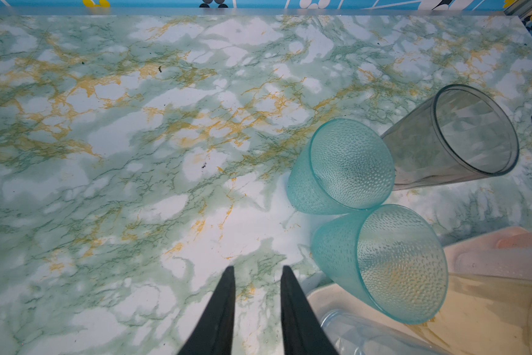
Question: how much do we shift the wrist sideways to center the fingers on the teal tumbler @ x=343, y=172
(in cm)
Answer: About 7.5 cm right.

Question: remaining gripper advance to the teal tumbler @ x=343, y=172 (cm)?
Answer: 9.0 cm from the fingertips.

